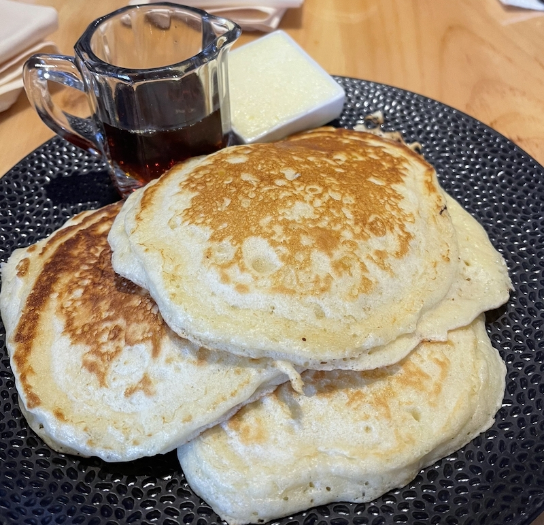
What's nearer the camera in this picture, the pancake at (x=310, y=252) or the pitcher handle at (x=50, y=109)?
The pancake.
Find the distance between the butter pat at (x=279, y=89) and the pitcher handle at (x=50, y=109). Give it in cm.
10.6 centimetres.
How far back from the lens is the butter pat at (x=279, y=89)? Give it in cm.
38.3 centimetres.
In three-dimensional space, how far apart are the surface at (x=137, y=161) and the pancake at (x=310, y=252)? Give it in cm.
10.0 centimetres.
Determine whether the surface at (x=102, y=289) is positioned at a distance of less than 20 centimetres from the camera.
No.
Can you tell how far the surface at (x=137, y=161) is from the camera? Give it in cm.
33.6 centimetres.
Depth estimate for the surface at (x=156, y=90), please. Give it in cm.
31.6 centimetres.
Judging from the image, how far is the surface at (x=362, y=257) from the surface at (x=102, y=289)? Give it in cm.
9.5 centimetres.
